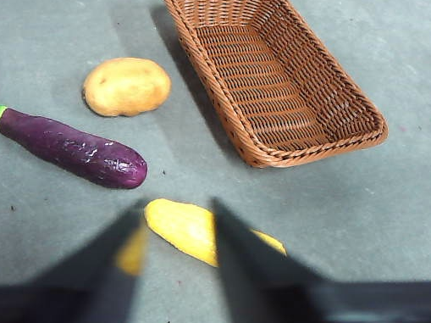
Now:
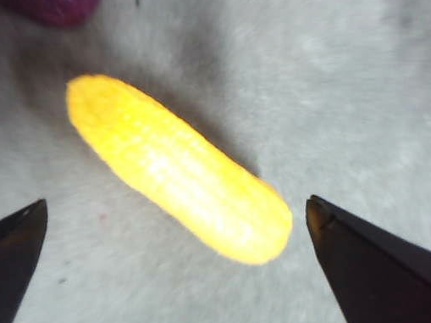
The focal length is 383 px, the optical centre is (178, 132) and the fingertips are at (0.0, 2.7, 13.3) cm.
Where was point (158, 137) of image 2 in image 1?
[189, 215]
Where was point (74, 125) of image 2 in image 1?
[151, 225]
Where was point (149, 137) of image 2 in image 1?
[185, 217]
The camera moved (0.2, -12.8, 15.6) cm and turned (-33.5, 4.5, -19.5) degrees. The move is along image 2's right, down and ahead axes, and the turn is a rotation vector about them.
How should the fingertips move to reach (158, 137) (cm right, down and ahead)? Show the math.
Same point in image 1: (189, 215)
Lens distortion: small
Corrected for the turn = (189, 215) rotated by (33.5, -4.5, 19.5) degrees = (169, -19)
Shift in y = -19 - 137 = -156 px
Pixels from centre = -19 - 132 = -151 px
Depth = (focal length · move down - pixels from centre · move ahead) / shift = (383 · (-12.8) - (-151) · 15.6) / (-156) = (-4902.4 - (-2355.6)) / (-156) = -2546.8 / (-156) = 16.3 cm
Right of the camera = (x - centre x) · depth / focal length = (158 - 178) · 16.3 / 383 = -0.9 cm
Down from the camera = (y - centre y) · depth / focal length = (137 - 132) · 16.3 / 383 = 0.2 cm
Offset = (right, down, depth) - fingertips = (-0.9, 0.2, 16.3) - (0.0, 2.7, 13.3) = (-0.9, -2.5, 3.0) cm
Would the fingertips close on that exact spot? no
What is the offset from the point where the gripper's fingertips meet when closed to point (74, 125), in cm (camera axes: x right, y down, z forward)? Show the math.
Same point in image 1: (151, 225)
Lens distortion: small
Corrected for the turn = (151, 225) rotated by (33.5, -4.5, 19.5) degrees = (128, -23)
Shift in y = -23 - 125 = -148 px
Pixels from centre = -23 - 132 = -155 px
Depth = (focal length · move down - pixels from centre · move ahead) / shift = (383 · (-12.8) - (-155) · 15.6) / (-148) = (-4902.4 - (-2418)) / (-148) = -2484.4 / (-148) = 16.8 cm
Right of the camera = (x - centre x) · depth / focal length = (74 - 178) · 16.8 / 383 = -4.6 cm
Down from the camera = (y - centre y) · depth / focal length = (125 - 132) · 16.8 / 383 = -0.3 cm
Offset = (right, down, depth) - fingertips = (-4.6, -0.3, 16.8) - (0.0, 2.7, 13.3) = (-4.6, -3.0, 3.5) cm
Would the fingertips close on that exact spot? no
